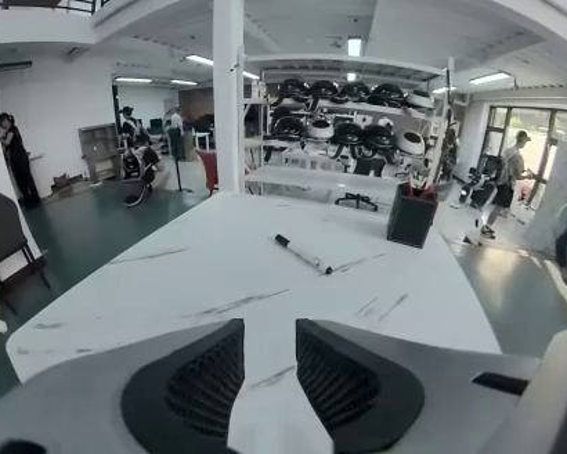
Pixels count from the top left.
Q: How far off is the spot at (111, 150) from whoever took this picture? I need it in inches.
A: 141.8 in
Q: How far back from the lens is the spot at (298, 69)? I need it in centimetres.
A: 215.1 cm
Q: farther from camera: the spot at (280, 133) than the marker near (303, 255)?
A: yes
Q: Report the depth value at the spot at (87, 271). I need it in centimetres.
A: 127.5 cm
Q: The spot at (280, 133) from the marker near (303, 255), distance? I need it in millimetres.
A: 1961 mm
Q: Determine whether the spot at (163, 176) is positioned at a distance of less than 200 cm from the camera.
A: no
